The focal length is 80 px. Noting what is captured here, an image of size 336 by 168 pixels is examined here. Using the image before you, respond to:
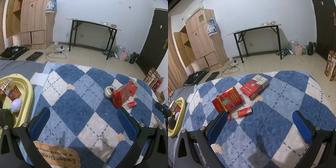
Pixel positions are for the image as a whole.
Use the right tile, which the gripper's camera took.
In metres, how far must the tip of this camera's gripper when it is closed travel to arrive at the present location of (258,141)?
0.096

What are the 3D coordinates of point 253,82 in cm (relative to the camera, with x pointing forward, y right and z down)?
(26.8, 0.5, -0.5)

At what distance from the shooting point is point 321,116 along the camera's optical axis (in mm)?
130

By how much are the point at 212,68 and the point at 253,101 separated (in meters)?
1.993

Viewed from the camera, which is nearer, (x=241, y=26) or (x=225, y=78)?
(x=225, y=78)

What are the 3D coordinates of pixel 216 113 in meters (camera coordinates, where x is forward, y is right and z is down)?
(0.251, -0.129, 0.102)

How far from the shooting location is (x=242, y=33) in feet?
4.961

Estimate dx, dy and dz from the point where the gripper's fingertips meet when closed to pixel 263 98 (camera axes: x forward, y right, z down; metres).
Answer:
(0.110, 0.021, 0.001)

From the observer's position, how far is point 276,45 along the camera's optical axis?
1678mm

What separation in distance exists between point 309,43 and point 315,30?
450 mm

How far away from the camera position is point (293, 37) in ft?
4.675

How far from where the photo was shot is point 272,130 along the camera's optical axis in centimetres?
16.1

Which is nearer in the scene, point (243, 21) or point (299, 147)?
point (299, 147)

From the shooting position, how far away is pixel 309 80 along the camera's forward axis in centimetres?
23.3

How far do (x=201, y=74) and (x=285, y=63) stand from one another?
1.891 metres

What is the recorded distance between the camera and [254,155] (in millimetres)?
128

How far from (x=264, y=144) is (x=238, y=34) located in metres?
1.998

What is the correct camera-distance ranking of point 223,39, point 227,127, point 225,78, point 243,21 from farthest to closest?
point 223,39 > point 243,21 > point 225,78 > point 227,127

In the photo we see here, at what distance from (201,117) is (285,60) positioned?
1.504 m

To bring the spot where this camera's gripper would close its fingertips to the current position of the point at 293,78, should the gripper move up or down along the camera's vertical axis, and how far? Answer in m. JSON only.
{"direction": "up", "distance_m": 0.066}

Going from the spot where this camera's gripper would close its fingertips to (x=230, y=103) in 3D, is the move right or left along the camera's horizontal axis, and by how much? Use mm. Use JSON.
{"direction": "left", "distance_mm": 81}

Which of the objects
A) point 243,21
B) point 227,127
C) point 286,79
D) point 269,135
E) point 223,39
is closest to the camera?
point 269,135

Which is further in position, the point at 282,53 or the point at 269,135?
the point at 282,53

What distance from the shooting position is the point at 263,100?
0.232 metres

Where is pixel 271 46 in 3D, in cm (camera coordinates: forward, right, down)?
(172.2, 43.9, -89.7)

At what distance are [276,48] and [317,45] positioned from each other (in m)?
1.093

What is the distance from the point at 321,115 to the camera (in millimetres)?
132
